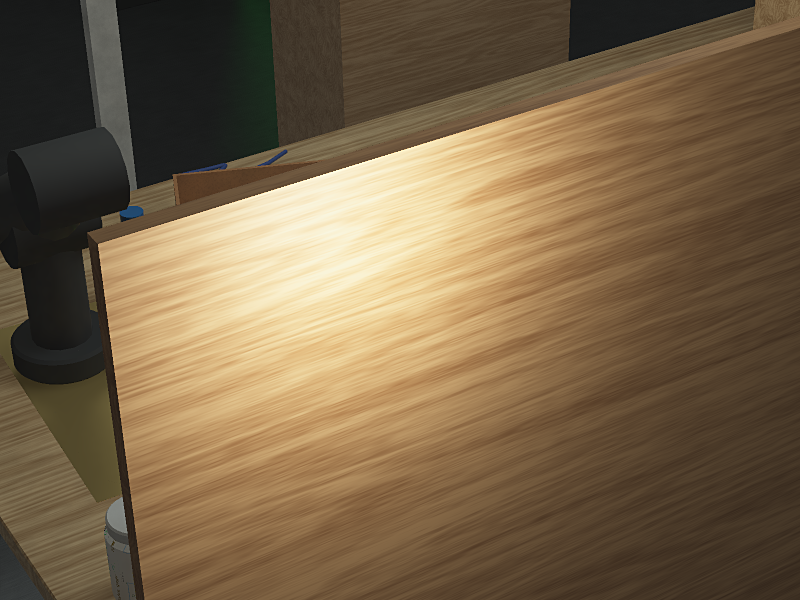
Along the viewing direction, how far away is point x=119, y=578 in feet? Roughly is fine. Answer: Around 6 ft.
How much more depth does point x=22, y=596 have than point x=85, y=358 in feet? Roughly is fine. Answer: By about 3 ft.
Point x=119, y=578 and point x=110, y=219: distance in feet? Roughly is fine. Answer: Around 3 ft, point to point.
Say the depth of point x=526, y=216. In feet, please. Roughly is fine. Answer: About 5 ft.
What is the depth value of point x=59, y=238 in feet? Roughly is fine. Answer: The camera is 7 ft from point x=59, y=238.
